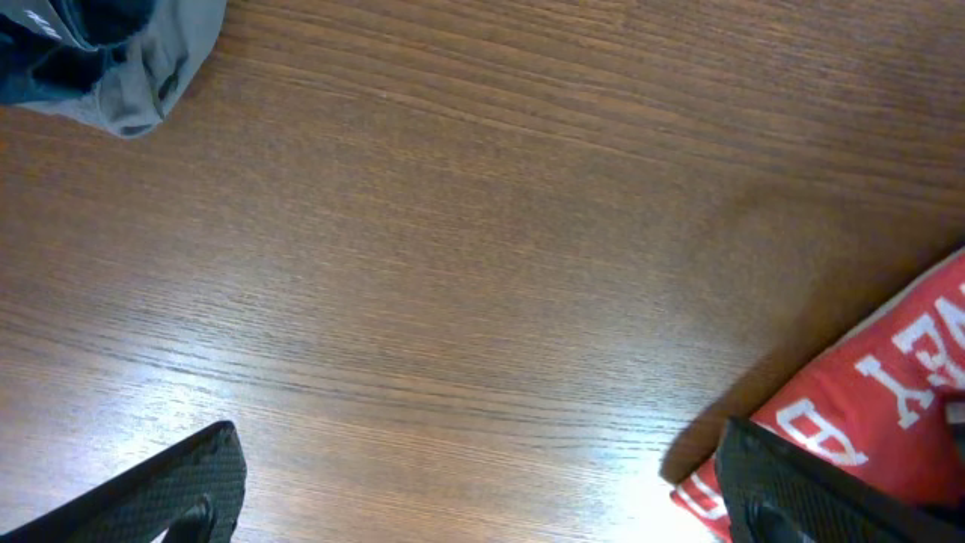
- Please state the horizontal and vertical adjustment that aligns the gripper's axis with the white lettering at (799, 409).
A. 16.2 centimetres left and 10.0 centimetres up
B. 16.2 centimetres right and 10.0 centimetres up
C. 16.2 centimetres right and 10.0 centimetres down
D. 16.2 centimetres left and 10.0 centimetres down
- C
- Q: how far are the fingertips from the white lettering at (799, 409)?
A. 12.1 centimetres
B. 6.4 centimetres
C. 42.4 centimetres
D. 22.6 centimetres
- D
